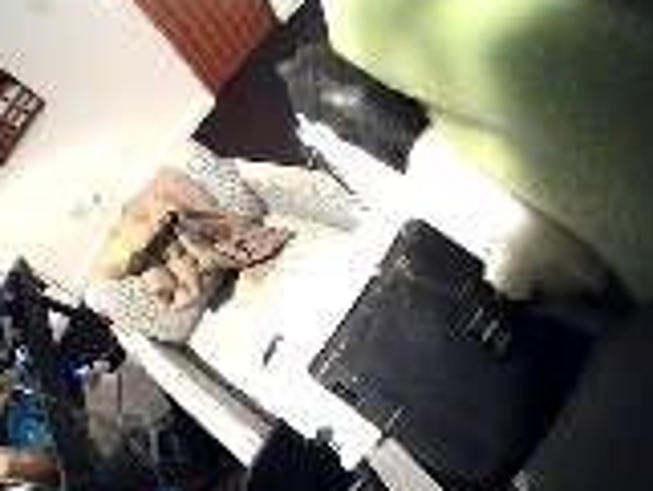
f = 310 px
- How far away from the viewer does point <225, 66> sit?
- 8.7ft
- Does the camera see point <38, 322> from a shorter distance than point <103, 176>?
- yes
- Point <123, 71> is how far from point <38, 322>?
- 6.8ft
